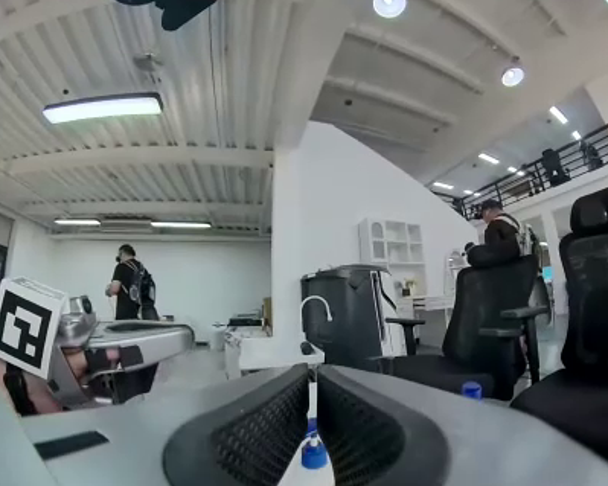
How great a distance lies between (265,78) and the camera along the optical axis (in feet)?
5.581

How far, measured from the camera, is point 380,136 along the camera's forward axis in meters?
6.312

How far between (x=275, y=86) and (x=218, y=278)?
412.8cm

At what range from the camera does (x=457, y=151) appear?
5.695 meters

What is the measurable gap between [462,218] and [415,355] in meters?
3.935

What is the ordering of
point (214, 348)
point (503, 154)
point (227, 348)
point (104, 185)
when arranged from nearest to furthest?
1. point (227, 348)
2. point (104, 185)
3. point (214, 348)
4. point (503, 154)

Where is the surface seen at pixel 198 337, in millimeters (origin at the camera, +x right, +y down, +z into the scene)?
(-2327, 2063, 4611)

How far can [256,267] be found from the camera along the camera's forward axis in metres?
5.156

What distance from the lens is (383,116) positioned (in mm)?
5777

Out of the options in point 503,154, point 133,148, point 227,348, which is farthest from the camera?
point 503,154

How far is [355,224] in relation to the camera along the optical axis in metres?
3.259

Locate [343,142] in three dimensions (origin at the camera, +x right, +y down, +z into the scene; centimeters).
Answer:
(63.9, -165.5, 356.5)

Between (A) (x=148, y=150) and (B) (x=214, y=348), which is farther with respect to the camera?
(B) (x=214, y=348)

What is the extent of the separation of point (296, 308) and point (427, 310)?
1659mm

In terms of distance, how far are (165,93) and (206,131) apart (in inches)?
25.91

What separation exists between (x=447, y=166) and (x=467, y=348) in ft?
22.360

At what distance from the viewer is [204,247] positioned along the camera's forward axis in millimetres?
4961

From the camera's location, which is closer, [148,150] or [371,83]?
[148,150]

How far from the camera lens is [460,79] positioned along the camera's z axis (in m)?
4.442

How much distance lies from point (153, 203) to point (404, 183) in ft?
14.950

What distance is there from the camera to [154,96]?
4.745 feet

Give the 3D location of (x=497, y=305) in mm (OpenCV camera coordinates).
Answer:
(1002, 322, 946)

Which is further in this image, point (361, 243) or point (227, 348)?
point (361, 243)
